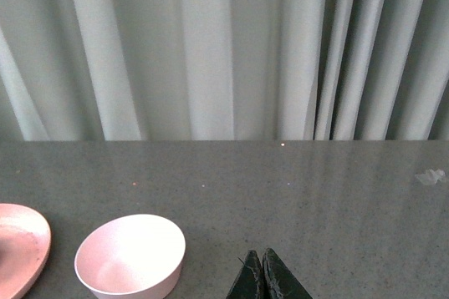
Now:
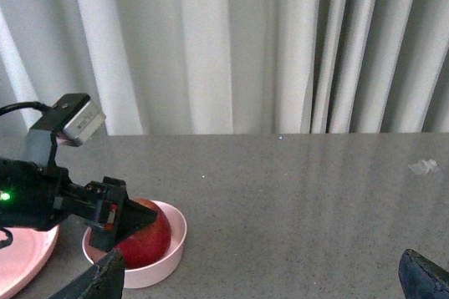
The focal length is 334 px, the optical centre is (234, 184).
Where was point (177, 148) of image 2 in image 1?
[176, 154]
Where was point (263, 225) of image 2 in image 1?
[266, 239]
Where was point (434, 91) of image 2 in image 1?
[441, 98]
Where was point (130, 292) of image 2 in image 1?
out of view
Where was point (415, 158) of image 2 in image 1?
[423, 167]
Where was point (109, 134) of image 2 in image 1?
[107, 139]
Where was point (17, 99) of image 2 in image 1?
[12, 103]
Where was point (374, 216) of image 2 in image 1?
[381, 230]
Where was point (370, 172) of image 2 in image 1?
[376, 182]
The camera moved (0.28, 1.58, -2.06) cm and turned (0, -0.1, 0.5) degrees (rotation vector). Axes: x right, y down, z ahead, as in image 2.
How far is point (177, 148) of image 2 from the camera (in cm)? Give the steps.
Match in image 1: (176, 154)
Lens distortion: small
With the camera's turn undone = (176, 154) rotated by (0, 0.1, -0.5) degrees = (176, 155)
Parallax in y = 155 - 148 = 7 px, too small to triangulate
Estimated depth ≈ 66.1 cm
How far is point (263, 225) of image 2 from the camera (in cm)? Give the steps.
Match in image 1: (266, 239)
Lens distortion: small
With the camera's turn undone = (266, 239) rotated by (0, 0.1, -0.5) degrees = (267, 239)
Parallax in y = 239 - 225 = 14 px
Pixels from centre = 239 - 184 = 55 px
Depth = (focal length × move down - pixels from centre × move ahead) / parallax = (334 × 1.58 - 55 × (-2.06)) / 14 = (527.72 - (-113.3)) / 14 = 641.02 / 14 = 45.8 cm
